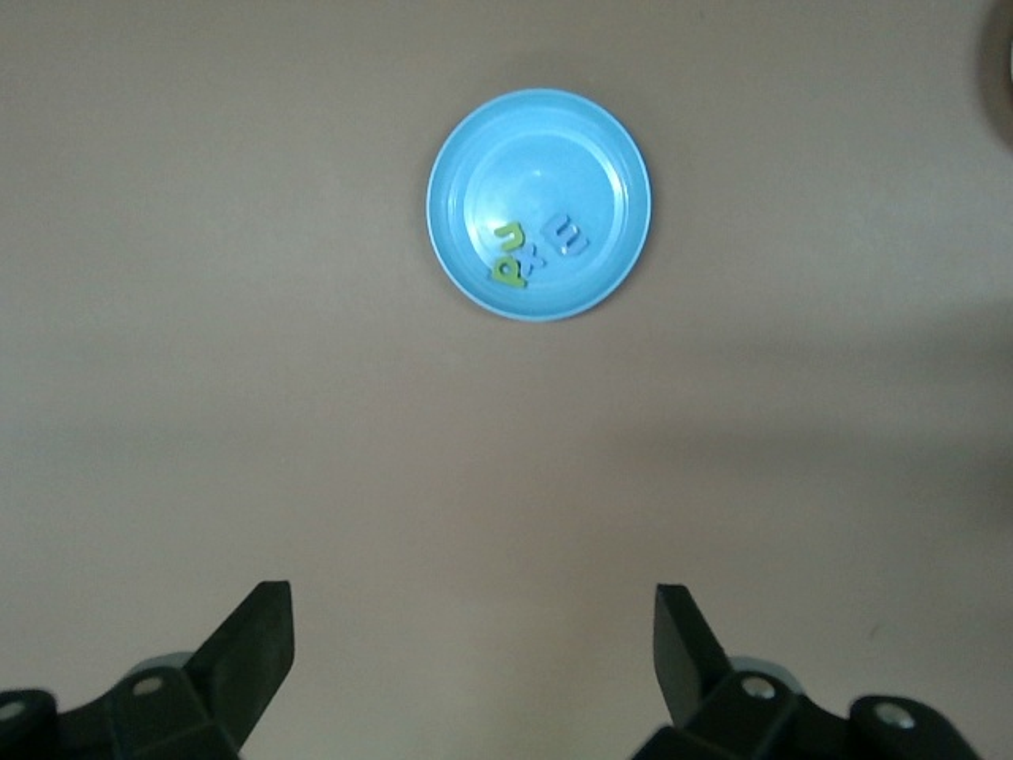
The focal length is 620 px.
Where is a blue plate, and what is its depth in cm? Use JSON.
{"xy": [540, 189], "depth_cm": 55.7}
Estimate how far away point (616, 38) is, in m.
0.54
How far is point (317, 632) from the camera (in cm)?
65.8
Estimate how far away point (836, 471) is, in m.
0.58
